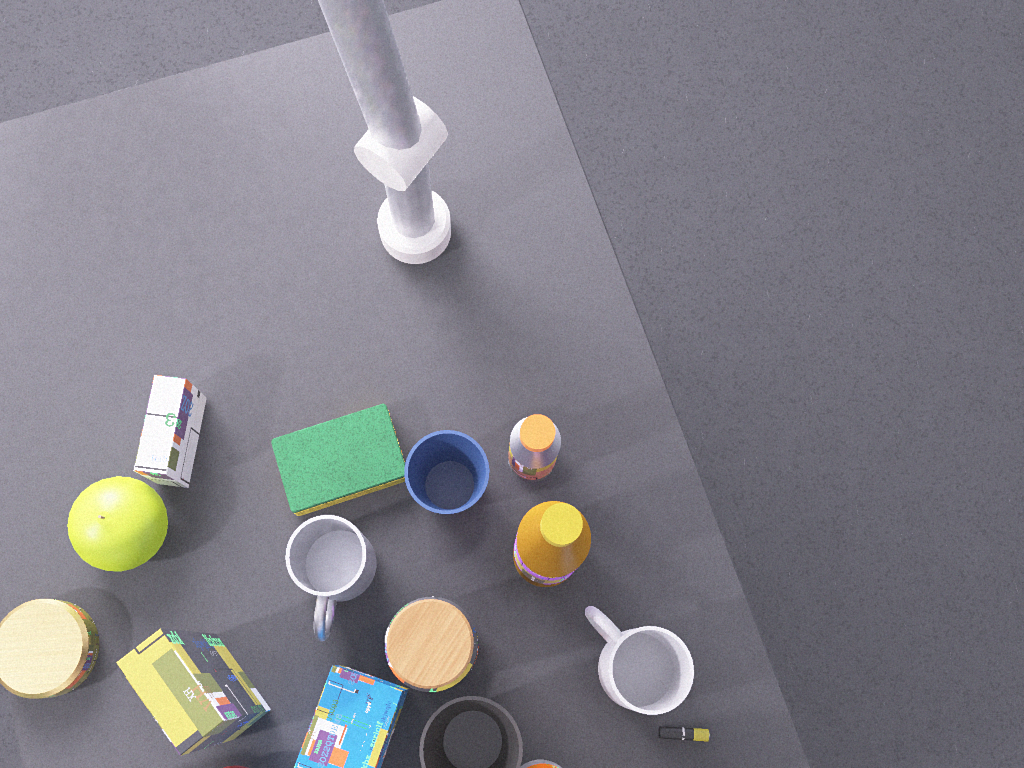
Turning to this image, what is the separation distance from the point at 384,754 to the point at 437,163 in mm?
574

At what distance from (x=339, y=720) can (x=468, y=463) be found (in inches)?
10.01

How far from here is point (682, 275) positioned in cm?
173.8

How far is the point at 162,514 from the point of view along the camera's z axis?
3.124 ft

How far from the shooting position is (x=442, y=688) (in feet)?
2.744

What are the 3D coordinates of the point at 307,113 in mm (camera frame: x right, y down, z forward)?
(-212, -280, 1105)

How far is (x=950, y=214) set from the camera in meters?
1.776

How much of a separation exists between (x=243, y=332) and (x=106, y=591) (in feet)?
0.892

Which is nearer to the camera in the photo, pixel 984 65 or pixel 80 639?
pixel 80 639

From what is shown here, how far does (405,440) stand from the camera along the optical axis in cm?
102.1

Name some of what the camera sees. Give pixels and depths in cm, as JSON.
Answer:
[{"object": "bottle", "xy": [551, 543], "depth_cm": 78.0}, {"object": "sponge", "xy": [339, 460], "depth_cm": 98.5}]

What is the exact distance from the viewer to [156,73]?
180.9 cm

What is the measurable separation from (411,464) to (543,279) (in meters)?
0.244

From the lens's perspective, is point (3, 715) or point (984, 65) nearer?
point (3, 715)

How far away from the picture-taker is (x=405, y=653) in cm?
82.4

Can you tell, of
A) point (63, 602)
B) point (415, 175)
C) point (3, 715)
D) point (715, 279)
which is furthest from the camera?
point (715, 279)

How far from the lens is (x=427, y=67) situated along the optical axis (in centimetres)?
112.2

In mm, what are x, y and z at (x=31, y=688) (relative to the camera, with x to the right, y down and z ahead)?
(-415, 263, 923)
